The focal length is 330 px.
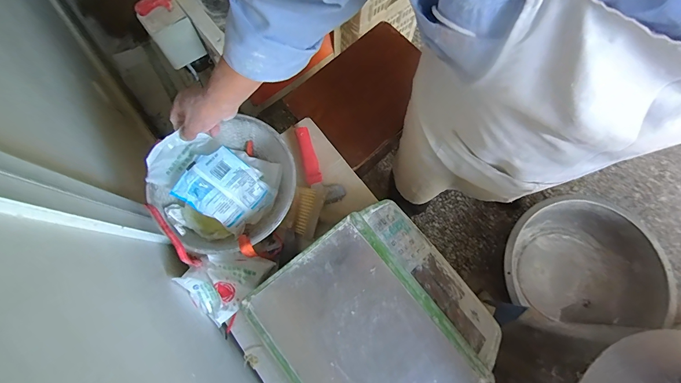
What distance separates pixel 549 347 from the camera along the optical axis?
1.985 ft

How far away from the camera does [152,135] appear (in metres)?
1.13

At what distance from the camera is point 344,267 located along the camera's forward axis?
528 millimetres

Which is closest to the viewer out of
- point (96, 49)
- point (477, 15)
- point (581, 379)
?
point (477, 15)

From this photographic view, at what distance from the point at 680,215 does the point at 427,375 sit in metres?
1.41

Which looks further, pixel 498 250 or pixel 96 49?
pixel 96 49

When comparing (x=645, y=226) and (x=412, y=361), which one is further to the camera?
(x=645, y=226)

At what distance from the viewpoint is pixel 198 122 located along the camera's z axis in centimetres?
49.5

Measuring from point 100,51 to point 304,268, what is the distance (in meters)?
1.48

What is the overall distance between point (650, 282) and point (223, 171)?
1.43m

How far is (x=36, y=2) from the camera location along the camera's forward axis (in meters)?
1.21

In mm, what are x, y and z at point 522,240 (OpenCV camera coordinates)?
(687, 185, 1257)

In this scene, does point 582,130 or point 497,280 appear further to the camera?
point 497,280

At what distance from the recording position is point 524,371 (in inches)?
24.66

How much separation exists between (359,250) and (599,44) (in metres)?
0.40

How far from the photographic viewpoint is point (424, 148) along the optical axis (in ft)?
1.99

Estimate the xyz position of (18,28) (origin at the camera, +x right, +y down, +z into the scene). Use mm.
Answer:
(-1088, -552, 1121)

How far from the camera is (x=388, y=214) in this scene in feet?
1.99

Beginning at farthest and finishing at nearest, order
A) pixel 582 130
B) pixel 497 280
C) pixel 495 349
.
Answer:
pixel 497 280, pixel 495 349, pixel 582 130

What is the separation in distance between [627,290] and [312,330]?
1229 millimetres

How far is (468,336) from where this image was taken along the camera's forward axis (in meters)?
0.54

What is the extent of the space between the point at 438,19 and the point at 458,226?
3.785 feet

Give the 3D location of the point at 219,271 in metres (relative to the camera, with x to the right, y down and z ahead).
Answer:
(-0.211, 0.140, 0.581)
